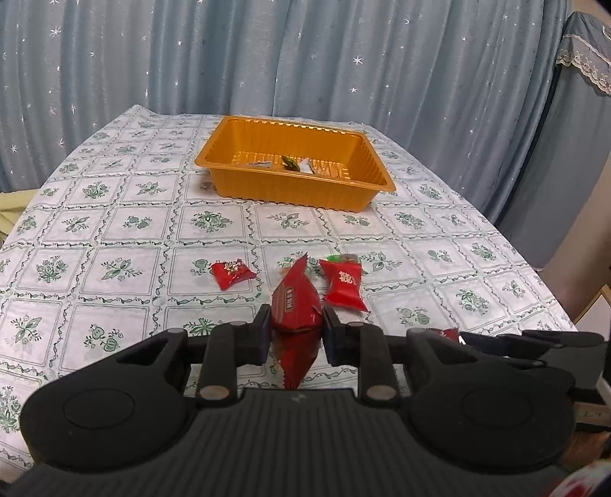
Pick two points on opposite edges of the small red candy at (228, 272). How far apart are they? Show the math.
Real size: about 3.5 cm
Opposite edges: (214, 278), (246, 265)
Size in pixels = sqrt((246 - 214)^2 + (278 - 265)^2) = 35 px
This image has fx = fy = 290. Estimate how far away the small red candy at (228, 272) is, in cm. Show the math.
Distance = focal length * real size / size in pixels = 290 * 3.5 / 35 = 29.0 cm
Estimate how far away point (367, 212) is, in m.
0.428
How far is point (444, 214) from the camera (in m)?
0.468
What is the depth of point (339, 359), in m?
0.099
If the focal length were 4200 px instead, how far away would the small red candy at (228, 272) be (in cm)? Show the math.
Distance = focal length * real size / size in pixels = 4200 * 3.5 / 35 = 420.0 cm
